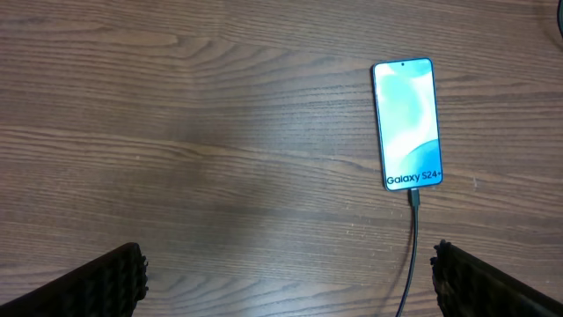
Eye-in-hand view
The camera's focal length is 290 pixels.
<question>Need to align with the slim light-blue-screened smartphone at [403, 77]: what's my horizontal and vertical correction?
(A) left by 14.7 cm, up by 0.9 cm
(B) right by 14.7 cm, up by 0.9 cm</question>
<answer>B</answer>
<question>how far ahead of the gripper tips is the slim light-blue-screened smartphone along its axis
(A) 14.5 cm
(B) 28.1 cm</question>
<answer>B</answer>
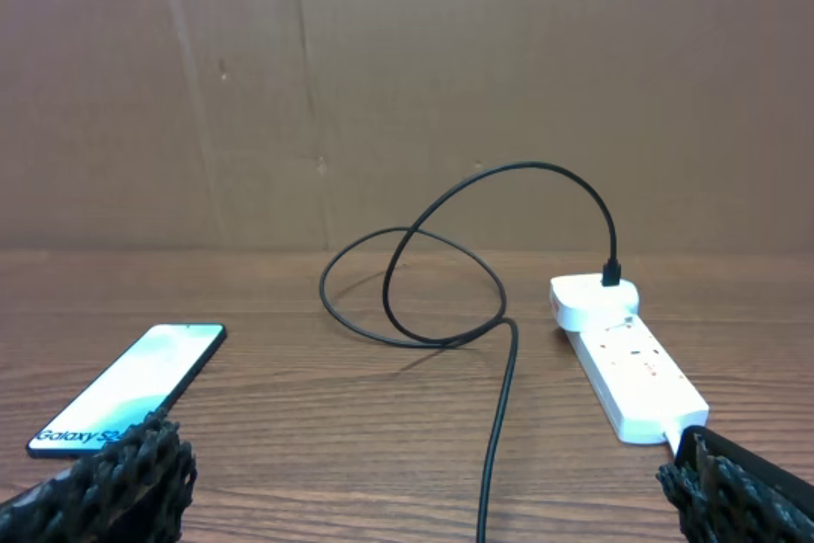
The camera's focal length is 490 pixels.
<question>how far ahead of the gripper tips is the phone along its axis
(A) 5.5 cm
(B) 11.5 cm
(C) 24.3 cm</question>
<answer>C</answer>
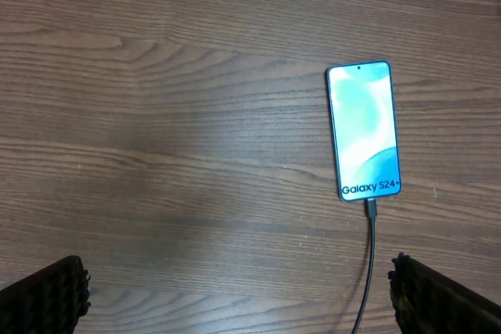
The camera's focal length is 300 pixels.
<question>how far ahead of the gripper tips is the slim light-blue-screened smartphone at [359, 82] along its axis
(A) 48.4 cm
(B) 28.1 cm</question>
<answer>B</answer>
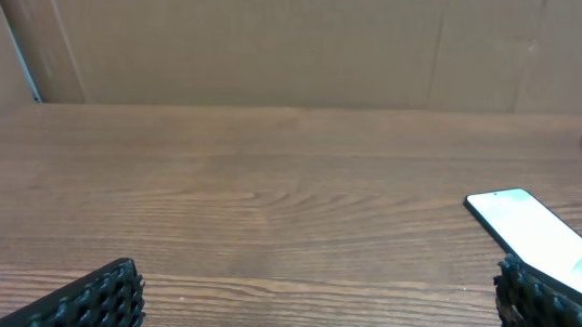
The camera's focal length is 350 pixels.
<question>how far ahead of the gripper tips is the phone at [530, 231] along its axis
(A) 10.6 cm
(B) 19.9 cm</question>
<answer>B</answer>
